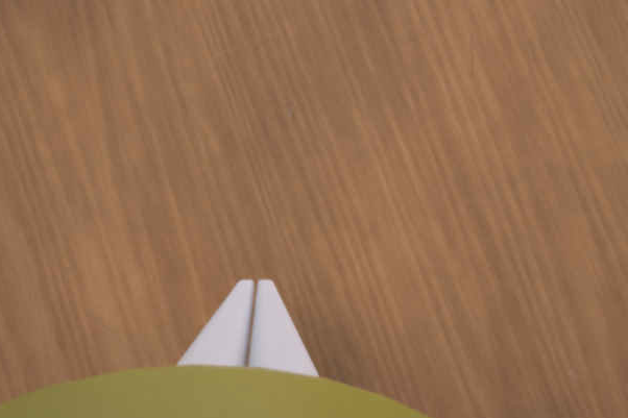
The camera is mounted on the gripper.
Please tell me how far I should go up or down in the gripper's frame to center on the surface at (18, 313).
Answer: 18 mm down.
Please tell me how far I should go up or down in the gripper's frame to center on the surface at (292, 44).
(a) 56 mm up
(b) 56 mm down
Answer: (a)
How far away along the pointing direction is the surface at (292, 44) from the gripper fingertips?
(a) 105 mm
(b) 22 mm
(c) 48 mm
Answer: (c)
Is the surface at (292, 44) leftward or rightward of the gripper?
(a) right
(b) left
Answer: (a)
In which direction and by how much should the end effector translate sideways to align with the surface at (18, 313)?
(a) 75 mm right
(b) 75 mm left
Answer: (b)
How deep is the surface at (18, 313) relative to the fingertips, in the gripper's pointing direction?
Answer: 10 mm.
